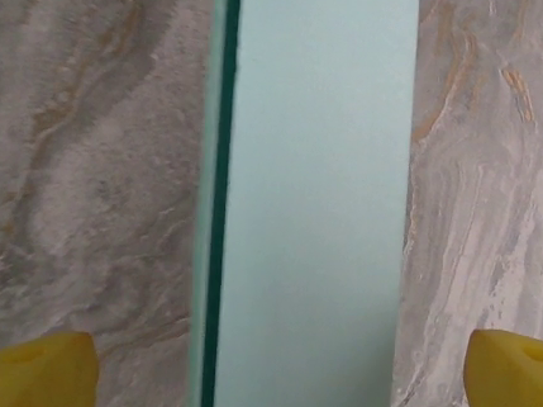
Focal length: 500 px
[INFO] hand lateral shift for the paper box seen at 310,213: 7 mm to the right.
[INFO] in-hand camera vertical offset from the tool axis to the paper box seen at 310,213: 18 mm up.
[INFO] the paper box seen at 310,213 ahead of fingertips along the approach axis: 24 mm.
